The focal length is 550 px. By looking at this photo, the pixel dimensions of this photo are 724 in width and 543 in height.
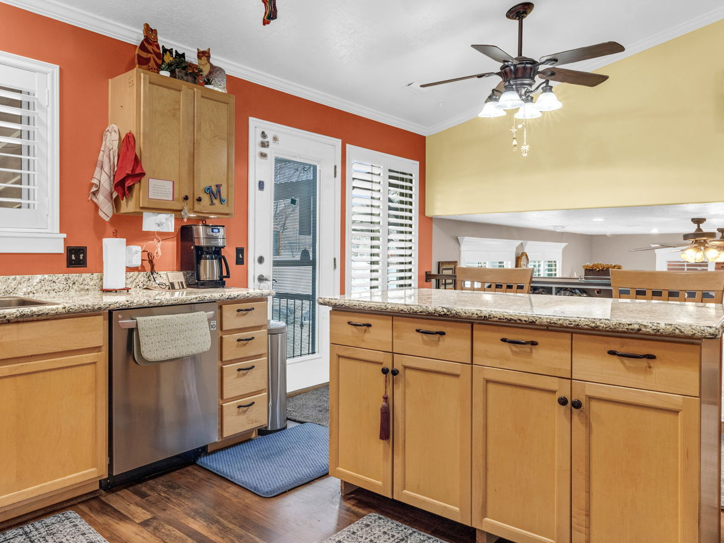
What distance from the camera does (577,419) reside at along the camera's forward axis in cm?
196

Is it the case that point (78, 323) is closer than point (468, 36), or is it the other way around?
point (78, 323)

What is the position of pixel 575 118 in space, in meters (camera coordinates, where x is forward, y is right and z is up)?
(4.97, 1.82, 1.33)

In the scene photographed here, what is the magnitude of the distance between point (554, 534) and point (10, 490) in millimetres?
2137

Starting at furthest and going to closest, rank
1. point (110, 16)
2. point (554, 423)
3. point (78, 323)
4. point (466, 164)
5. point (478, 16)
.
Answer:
point (466, 164) > point (478, 16) > point (110, 16) > point (78, 323) > point (554, 423)

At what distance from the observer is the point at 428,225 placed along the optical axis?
19.6 ft

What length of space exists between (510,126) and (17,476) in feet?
15.6

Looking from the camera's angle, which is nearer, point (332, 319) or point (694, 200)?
point (332, 319)

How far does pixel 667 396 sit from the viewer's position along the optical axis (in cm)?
181

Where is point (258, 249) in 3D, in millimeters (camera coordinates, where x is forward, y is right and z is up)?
(4118, -804, 168)

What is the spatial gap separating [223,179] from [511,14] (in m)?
2.28

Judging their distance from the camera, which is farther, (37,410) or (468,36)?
(468,36)

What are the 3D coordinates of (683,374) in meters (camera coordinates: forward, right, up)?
(1.78, 0.96, -0.31)

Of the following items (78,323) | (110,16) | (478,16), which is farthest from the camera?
(478,16)

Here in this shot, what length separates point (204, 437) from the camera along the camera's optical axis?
2980 millimetres

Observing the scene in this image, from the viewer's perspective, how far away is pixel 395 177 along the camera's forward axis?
18.1ft

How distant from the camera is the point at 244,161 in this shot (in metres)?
3.98

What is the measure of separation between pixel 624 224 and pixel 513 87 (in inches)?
177

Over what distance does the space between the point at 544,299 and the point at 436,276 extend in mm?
2094

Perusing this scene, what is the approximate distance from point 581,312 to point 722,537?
1.19 m

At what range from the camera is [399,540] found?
7.45 feet

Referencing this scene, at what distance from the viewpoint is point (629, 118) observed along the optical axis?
475cm

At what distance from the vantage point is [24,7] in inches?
108
